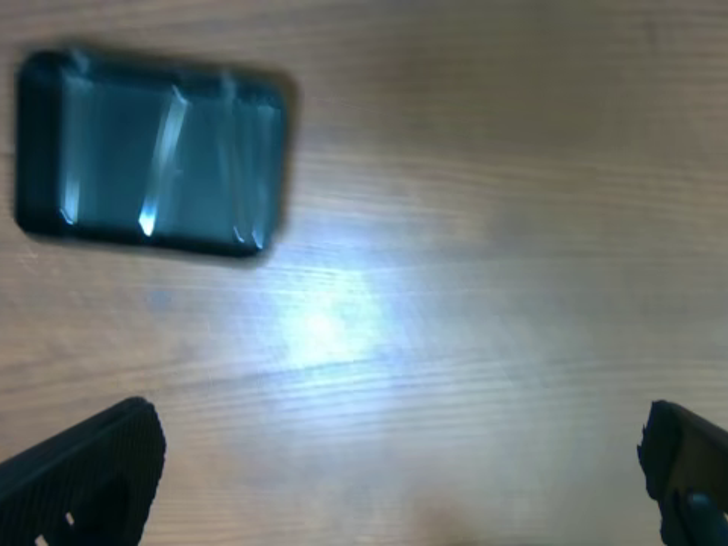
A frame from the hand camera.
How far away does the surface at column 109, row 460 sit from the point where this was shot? 0.086m.
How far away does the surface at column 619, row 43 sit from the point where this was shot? 0.385m.
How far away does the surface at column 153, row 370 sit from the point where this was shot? 0.423m.
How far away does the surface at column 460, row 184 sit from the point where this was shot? 0.401m.
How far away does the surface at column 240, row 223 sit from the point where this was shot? 0.404m.
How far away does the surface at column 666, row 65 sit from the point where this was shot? 0.387m.
